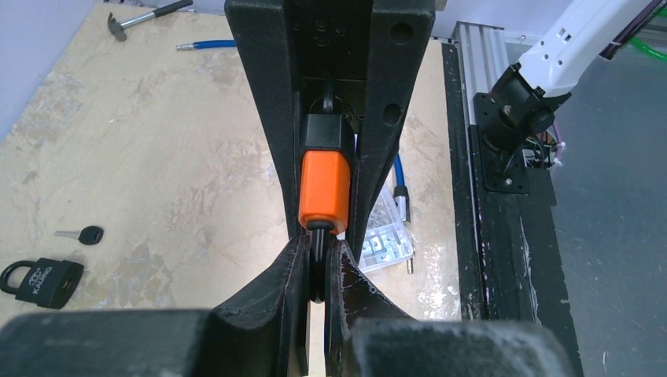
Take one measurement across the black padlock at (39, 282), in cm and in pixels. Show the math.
Real size ≈ 5.6 cm
Opposite edges: (36, 304), (44, 257)
Size in the image = √((44 - 36)² + (304 - 257)²) = 48 px
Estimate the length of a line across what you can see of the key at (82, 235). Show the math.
Real size ≈ 6.5 cm
Opposite edges: (55, 235), (102, 235)
Size in the image = 102 - 55 = 47 px
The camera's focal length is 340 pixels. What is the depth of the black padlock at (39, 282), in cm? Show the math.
Depth = focal length × real size / size in the image = 340 × 5.6 / 48 = 39.7 cm
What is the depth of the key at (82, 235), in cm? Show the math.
Depth = focal length × real size / size in the image = 340 × 6.5 / 47 = 47.0 cm
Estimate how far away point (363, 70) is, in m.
0.149
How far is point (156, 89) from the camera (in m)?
0.585
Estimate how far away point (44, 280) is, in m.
0.406
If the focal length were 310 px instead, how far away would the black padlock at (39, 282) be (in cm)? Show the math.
Depth = focal length × real size / size in the image = 310 × 5.6 / 48 = 36.2 cm
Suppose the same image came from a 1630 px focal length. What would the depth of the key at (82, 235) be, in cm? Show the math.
Depth = focal length × real size / size in the image = 1630 × 6.5 / 47 = 225.4 cm
